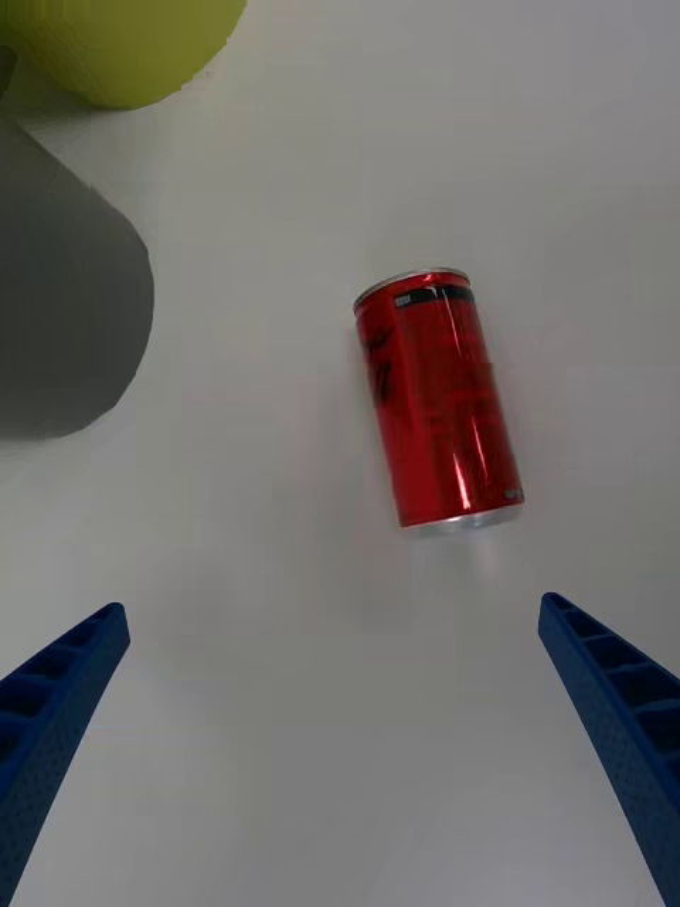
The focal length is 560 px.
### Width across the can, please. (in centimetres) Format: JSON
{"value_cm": 5.0}

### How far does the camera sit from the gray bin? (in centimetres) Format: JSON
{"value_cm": 25.7}

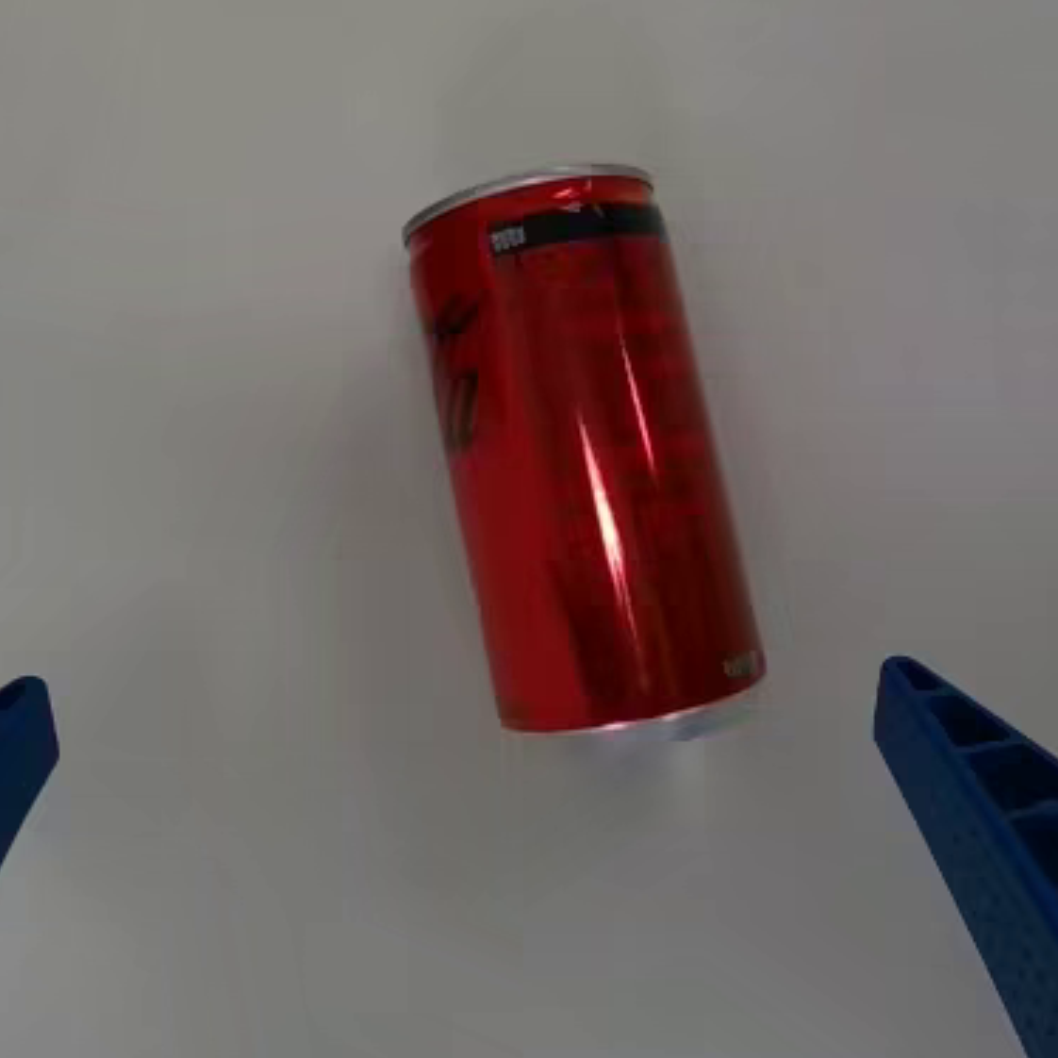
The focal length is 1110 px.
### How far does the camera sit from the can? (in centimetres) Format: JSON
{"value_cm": 19.8}

